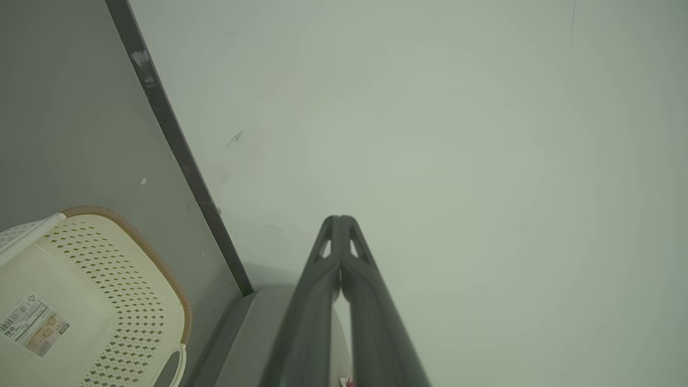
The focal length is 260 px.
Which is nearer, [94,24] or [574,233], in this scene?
[94,24]

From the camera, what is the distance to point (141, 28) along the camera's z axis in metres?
0.507

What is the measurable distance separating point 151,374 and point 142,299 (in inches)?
4.65

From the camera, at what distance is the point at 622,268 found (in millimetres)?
608

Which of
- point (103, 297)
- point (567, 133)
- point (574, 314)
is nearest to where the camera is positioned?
point (103, 297)

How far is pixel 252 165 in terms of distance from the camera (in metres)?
0.628

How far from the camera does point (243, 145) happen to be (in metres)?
0.607

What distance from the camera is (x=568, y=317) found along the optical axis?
2.324ft

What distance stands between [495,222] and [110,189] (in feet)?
2.621

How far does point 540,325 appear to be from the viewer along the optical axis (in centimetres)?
73.7

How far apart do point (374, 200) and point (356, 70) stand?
293 millimetres

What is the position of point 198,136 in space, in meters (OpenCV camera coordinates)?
(-0.345, -0.118, 0.610)

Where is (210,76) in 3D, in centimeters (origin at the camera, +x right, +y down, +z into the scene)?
(-27.9, -23.2, 53.9)

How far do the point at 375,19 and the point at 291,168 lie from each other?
1.153ft

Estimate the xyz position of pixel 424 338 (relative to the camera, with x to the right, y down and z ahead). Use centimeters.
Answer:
(26.2, 49.5, 84.1)

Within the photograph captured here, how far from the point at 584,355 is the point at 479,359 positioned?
319 millimetres

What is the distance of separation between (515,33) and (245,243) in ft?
2.582

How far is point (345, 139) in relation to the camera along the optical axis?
1.862 ft

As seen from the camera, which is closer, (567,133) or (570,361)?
(567,133)

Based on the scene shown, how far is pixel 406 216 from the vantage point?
0.638 m

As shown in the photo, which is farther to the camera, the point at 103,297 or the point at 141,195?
the point at 141,195

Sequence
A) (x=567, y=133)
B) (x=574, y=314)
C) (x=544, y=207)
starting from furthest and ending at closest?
(x=574, y=314) > (x=544, y=207) > (x=567, y=133)

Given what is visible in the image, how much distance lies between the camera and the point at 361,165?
0.592 meters
